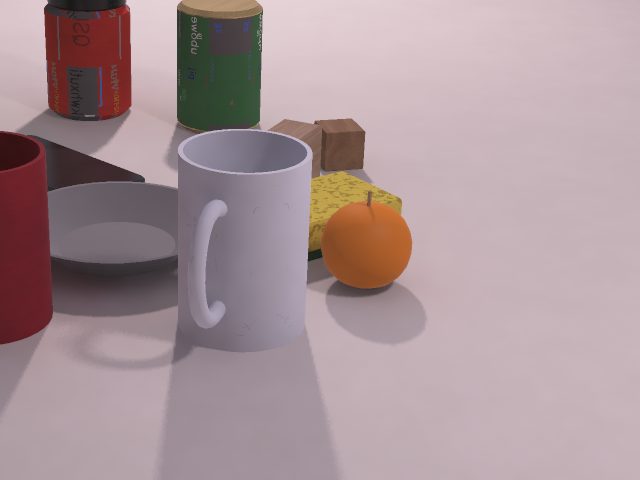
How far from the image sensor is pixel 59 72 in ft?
3.614

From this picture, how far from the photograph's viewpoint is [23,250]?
728mm

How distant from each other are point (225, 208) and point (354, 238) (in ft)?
0.400

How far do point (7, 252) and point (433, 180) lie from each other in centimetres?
41.0

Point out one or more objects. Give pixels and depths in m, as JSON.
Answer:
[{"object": "cube", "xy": [341, 144], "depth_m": 1.024}, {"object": "plate", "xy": [114, 227], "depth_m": 0.896}]

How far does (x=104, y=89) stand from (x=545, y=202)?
15.72 inches

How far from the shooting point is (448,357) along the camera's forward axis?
0.751 m

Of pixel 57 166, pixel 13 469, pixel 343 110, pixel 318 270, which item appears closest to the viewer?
pixel 13 469

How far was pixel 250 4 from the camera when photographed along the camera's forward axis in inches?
42.65

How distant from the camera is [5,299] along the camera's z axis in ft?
2.399

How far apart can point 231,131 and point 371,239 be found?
114 mm

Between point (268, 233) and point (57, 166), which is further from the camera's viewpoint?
point (57, 166)

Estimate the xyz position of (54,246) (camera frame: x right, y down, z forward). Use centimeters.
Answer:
(-18.1, 0.4, 85.8)

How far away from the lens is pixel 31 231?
72.9cm

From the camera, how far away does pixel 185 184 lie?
722 mm

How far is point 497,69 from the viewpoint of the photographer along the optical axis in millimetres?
1334

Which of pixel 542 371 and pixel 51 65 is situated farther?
pixel 51 65

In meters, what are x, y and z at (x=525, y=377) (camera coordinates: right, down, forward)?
(0.120, 0.080, 0.733)
